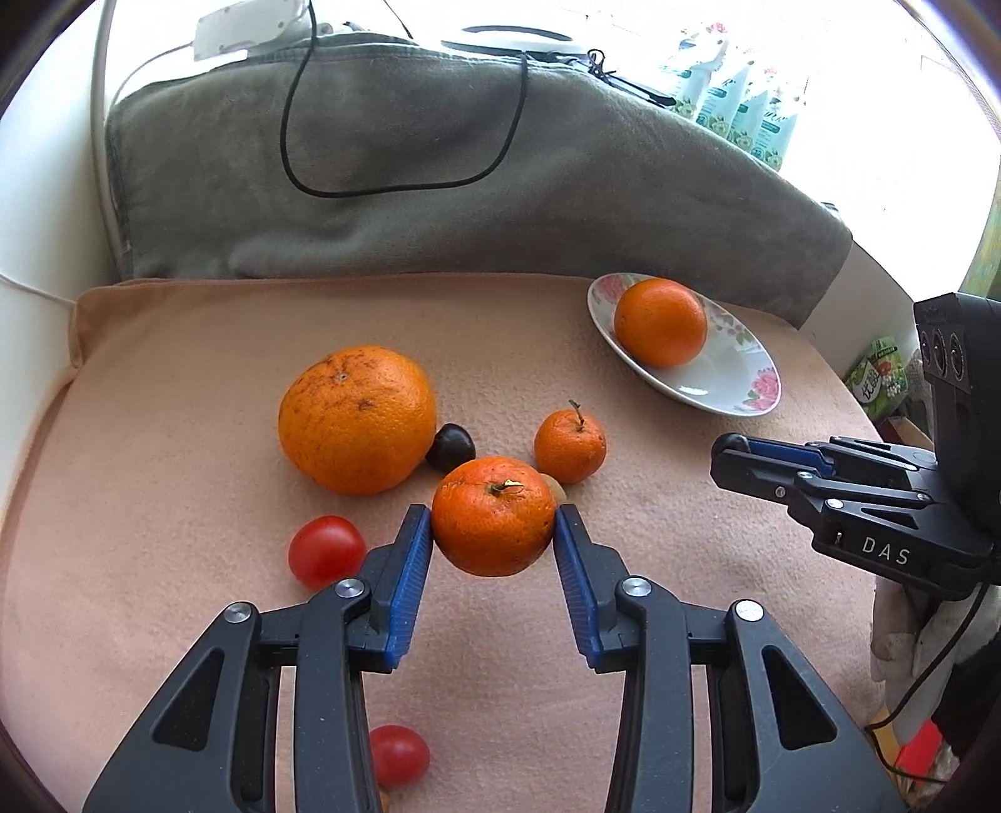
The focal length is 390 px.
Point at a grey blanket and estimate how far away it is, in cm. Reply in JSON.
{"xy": [438, 231], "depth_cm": 25.2}
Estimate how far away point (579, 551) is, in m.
0.090
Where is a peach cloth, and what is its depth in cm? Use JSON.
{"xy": [187, 438], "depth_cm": 16.5}
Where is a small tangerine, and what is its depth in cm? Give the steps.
Pixel: (569, 446)
Edge pixels: (543, 421), (593, 474)
Apparent size = sqrt((593 - 543)^2 + (474 - 421)^2) = 73 px
Actual size ≈ 3.6 cm
Depth = focal length * actual size / apparent size = 390 * 3.6 / 73 = 19.2 cm
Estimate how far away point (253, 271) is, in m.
0.249
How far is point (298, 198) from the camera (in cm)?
21.9
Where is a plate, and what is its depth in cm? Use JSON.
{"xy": [732, 381], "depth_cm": 27.3}
